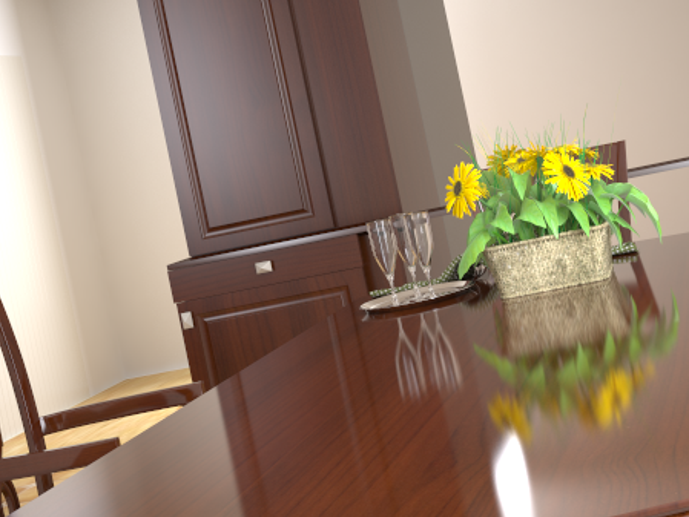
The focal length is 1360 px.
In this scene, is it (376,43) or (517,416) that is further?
(376,43)

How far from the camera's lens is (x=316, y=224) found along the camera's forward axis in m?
4.45

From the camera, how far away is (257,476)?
1.28m

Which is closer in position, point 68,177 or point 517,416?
point 517,416

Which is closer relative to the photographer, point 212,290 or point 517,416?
point 517,416

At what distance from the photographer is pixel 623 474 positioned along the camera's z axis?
0.99 meters

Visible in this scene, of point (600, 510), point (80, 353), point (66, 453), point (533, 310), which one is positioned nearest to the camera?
point (600, 510)

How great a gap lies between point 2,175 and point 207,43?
328cm

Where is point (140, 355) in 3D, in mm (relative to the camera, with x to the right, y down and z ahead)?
(-1191, 556, 8382)

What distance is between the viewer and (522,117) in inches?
299

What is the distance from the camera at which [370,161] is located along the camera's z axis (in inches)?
173

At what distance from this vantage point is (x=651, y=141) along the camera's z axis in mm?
7413

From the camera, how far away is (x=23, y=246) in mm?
7542

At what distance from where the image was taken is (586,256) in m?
2.05

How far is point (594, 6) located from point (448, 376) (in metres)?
6.18

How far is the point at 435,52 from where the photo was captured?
537 cm

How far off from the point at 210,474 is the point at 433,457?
251 millimetres

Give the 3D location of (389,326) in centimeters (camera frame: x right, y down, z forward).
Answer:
(7, 10, 210)

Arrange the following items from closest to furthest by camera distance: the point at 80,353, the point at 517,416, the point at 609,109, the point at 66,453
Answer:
the point at 517,416 < the point at 66,453 < the point at 609,109 < the point at 80,353

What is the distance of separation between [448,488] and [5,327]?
1.57 meters

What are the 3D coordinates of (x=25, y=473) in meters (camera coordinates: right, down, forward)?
(-0.47, 0.31, 2.14)

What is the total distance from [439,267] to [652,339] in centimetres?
327

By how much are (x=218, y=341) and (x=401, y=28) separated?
1311 mm
